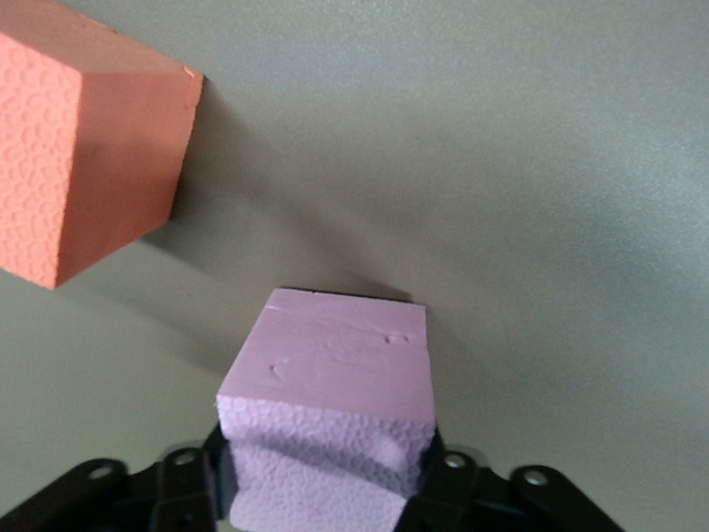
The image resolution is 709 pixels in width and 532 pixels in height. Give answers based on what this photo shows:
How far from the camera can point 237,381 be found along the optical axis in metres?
0.123

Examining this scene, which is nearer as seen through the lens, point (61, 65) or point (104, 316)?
point (61, 65)

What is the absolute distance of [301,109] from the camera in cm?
14.6

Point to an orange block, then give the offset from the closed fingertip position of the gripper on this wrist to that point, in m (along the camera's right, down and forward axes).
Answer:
[89, 143], offset (-0.054, -0.093, -0.062)

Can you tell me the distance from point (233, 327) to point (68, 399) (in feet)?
0.347

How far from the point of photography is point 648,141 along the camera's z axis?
0.140 meters

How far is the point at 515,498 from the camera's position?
104mm

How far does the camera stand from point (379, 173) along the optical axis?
15.3 centimetres

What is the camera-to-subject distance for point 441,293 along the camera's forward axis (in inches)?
6.73

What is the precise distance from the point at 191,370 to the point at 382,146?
0.136 m

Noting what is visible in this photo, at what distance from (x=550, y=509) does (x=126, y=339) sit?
0.183 metres

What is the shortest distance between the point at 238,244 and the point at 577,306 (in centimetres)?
13.6

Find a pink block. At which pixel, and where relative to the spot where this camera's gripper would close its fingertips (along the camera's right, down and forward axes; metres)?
(332,409), offset (0.004, -0.025, -0.048)

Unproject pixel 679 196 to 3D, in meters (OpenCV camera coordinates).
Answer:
(0.111, -0.025, 0.146)

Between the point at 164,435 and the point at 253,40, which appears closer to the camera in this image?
the point at 253,40

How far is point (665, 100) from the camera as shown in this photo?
13.5cm

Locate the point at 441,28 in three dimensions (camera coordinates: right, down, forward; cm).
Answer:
(2.6, -7.5, 13.2)

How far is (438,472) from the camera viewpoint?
0.358 ft

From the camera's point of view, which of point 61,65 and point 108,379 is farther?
point 108,379
